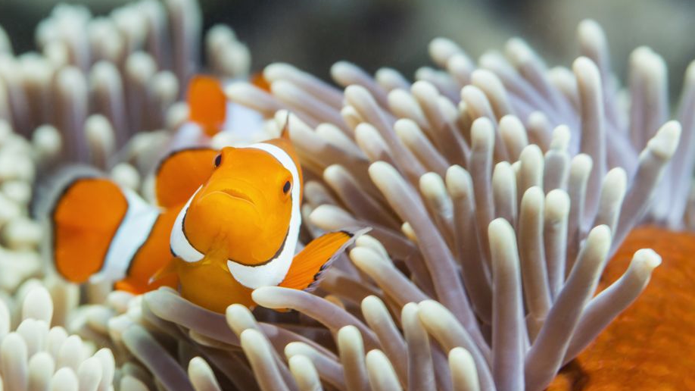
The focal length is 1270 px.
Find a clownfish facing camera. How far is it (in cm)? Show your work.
Pixel: (196, 229)
Opposite edges: (51, 234), (350, 234)
Size in pixels = 350 - 51 = 299 px
Physical size ≈ 5.8 cm
Depth = focal length * physical size / size in pixels = 1270 * 5.8 / 299 = 24.6 cm
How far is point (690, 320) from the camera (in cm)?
25.0
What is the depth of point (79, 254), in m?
0.293
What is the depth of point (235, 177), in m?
0.231
